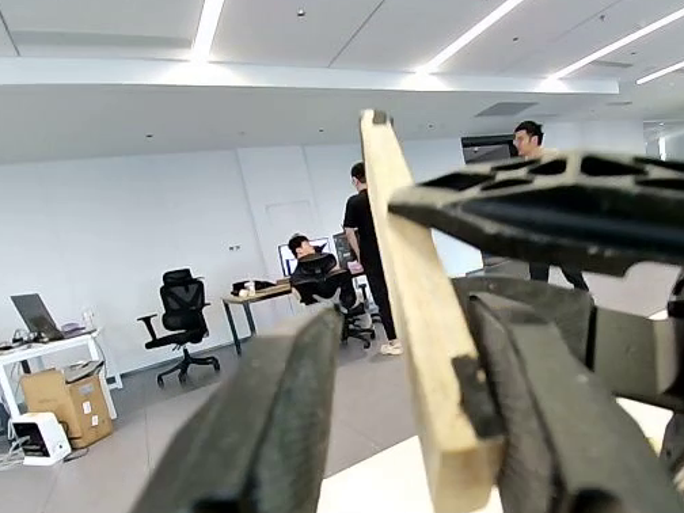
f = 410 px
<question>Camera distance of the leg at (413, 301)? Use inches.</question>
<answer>~3.6 in</answer>
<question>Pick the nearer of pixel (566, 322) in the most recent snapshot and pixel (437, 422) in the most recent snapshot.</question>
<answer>pixel (437, 422) in the most recent snapshot</answer>
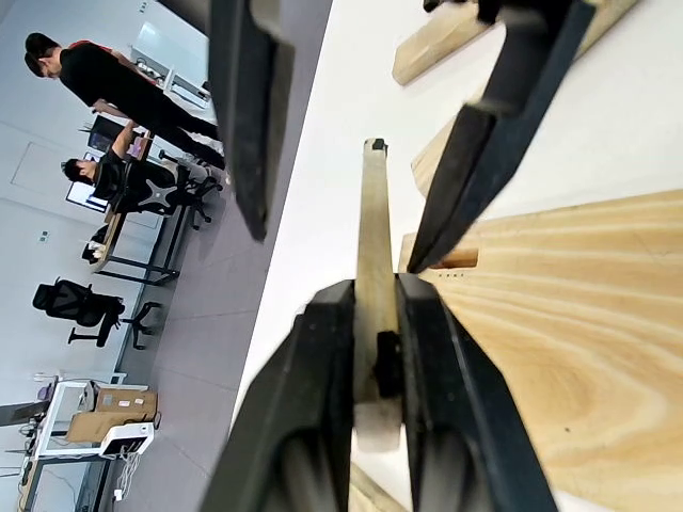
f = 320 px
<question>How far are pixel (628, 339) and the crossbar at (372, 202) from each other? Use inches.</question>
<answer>~4.9 in</answer>
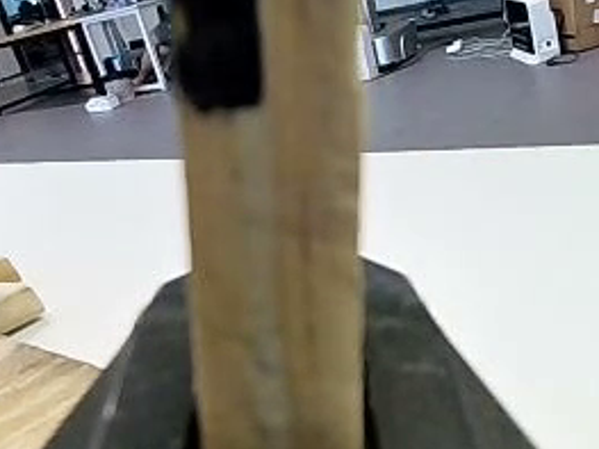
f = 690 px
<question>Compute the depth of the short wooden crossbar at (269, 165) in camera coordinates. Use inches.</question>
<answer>~2.2 in</answer>
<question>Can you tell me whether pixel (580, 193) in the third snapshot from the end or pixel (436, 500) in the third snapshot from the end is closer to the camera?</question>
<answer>pixel (436, 500) in the third snapshot from the end</answer>
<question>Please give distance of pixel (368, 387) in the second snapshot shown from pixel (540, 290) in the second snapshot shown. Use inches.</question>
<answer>~5.4 in</answer>
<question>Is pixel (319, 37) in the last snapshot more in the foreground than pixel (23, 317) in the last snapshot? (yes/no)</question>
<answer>yes</answer>
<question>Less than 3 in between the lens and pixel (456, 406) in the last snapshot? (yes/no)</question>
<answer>yes</answer>
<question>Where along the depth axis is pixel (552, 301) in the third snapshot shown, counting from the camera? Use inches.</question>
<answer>~11.8 in</answer>
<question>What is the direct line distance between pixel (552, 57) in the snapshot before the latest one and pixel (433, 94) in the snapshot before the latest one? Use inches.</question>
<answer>~10.5 in</answer>
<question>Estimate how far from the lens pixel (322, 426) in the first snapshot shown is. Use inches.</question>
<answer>~2.9 in</answer>
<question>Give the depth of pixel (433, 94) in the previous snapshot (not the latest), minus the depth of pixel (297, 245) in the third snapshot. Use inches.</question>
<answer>9.8 in</answer>
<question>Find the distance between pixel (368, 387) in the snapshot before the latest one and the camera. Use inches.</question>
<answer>~2.7 in</answer>
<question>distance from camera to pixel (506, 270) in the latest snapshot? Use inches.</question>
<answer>~13.1 in</answer>
